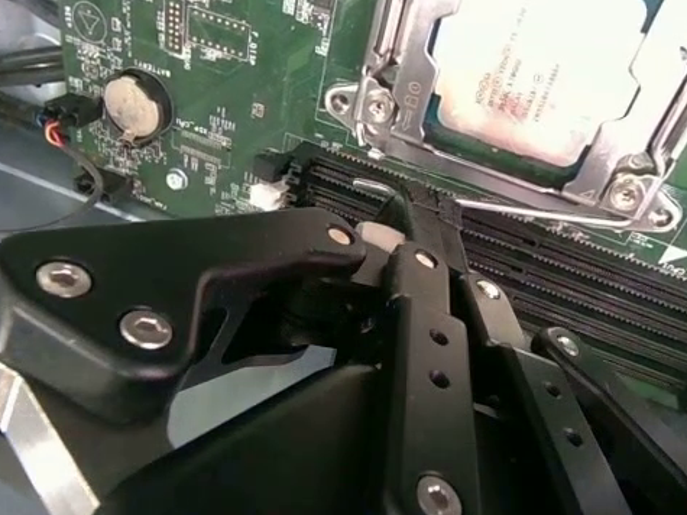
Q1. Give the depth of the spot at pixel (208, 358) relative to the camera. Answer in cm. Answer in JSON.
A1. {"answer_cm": 9.5}

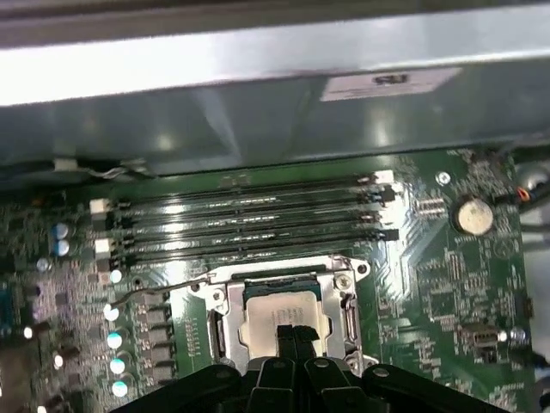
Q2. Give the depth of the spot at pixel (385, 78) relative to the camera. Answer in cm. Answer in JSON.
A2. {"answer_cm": 7.9}

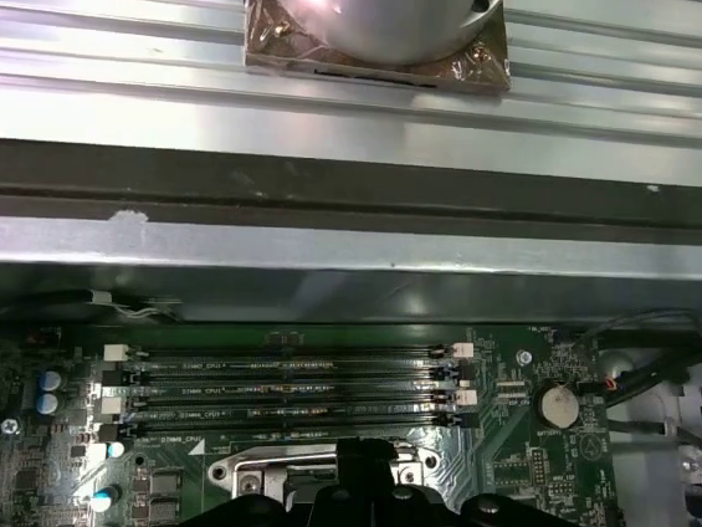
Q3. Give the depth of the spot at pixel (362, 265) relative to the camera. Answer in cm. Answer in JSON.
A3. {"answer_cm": 8.1}

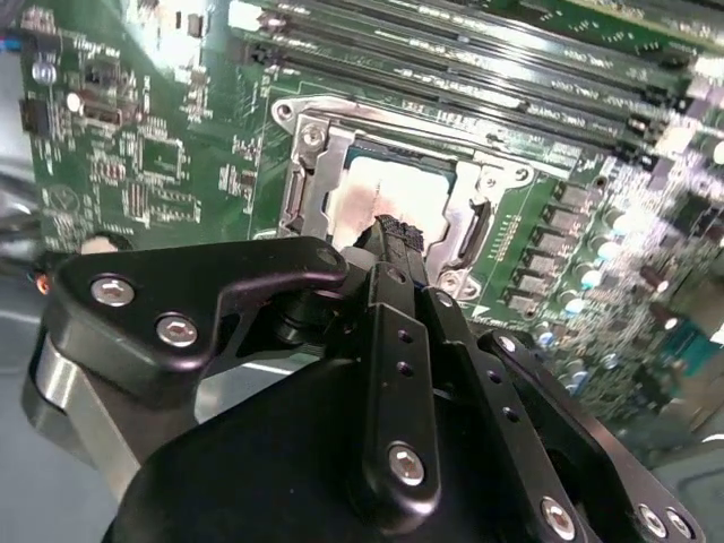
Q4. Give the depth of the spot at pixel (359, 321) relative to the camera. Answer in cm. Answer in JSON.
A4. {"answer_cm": 10.2}

